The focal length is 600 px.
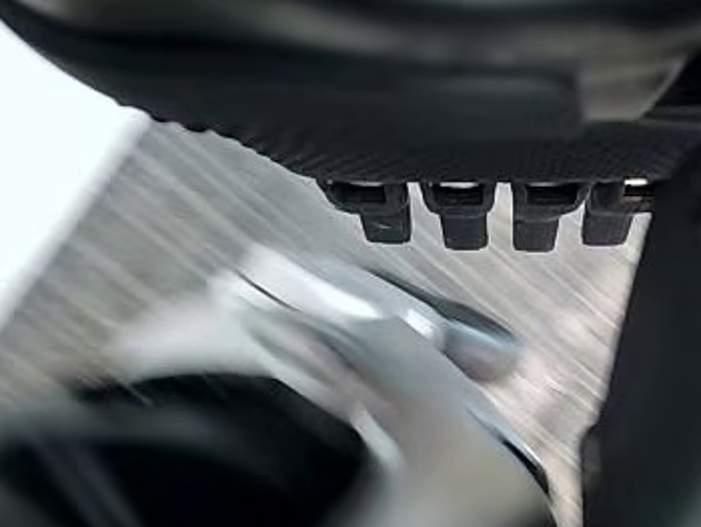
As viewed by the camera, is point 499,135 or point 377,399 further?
point 377,399

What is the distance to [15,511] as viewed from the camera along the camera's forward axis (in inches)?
3.35

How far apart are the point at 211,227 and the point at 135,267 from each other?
0.086 metres

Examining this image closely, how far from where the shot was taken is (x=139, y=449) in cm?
10.8

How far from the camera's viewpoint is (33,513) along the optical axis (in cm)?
8.6

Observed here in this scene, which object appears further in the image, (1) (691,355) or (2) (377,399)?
(2) (377,399)

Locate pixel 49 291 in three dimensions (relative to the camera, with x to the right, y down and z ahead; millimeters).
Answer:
(-282, 32, 665)

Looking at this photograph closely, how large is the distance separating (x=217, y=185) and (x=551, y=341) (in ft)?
1.120

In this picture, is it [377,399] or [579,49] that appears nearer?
[579,49]

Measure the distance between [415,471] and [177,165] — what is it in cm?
54.1

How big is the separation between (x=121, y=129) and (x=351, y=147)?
0.613 metres

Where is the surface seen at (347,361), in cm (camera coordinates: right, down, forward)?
(-0.1, 2.6, 16.2)

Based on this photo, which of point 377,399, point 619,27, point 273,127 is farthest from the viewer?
point 377,399

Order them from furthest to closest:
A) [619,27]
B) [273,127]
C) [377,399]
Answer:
1. [377,399]
2. [273,127]
3. [619,27]

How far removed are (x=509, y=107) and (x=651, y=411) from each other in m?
0.034

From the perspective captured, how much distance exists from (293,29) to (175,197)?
0.589 m

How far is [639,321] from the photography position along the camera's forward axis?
61 mm

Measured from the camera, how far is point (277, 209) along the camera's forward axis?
1.958ft

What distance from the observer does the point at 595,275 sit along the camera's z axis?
0.527 metres

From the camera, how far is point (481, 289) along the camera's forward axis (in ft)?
1.833

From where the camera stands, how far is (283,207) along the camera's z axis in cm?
59.5

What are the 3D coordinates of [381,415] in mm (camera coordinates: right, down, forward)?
(6, 33, 132)

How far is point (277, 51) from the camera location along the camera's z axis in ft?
0.170
